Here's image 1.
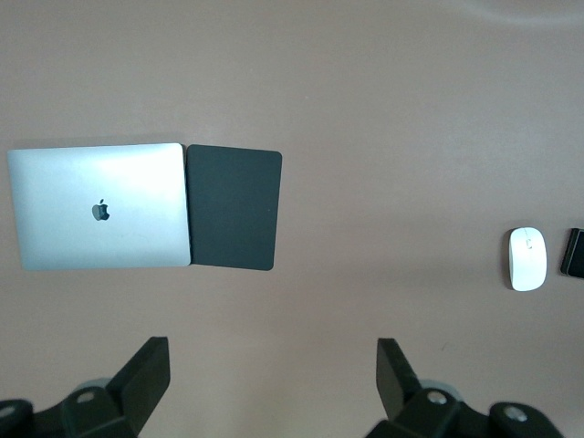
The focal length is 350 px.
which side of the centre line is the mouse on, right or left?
right
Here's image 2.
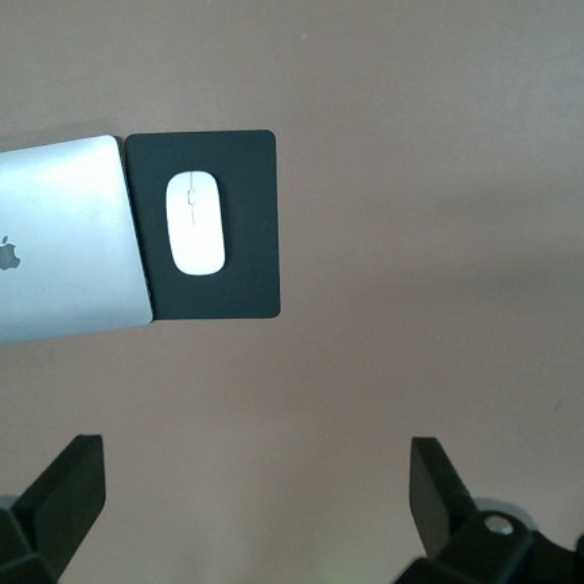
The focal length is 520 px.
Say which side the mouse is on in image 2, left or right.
left
